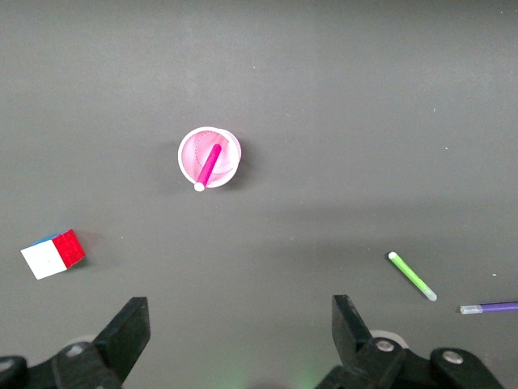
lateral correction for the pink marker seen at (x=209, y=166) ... left
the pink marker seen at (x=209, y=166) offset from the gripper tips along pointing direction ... 32.6 centimetres
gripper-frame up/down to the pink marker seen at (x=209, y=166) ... up 8.2 centimetres
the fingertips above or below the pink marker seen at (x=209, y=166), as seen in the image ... below
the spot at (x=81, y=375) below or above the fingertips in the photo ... below
